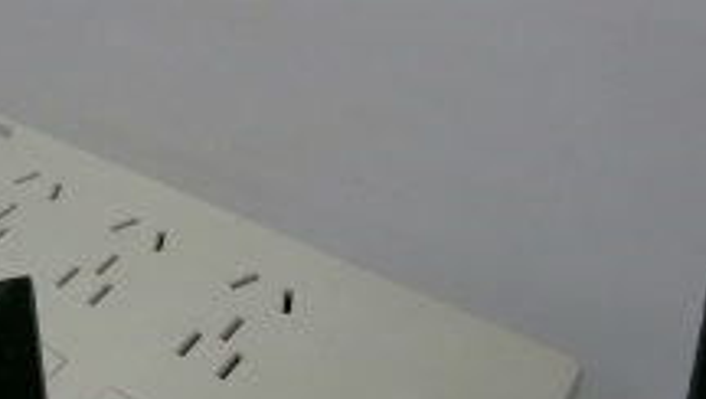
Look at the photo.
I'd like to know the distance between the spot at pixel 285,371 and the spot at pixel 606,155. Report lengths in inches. 5.9 inches
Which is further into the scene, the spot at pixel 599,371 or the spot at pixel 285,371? the spot at pixel 599,371
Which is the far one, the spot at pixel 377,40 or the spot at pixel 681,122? the spot at pixel 377,40
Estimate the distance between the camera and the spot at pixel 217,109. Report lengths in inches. 11.2 inches
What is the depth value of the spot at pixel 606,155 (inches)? 10.1 inches
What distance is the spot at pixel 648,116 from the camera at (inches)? 10.7 inches
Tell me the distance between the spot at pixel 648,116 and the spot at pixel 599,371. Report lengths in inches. 4.7 inches
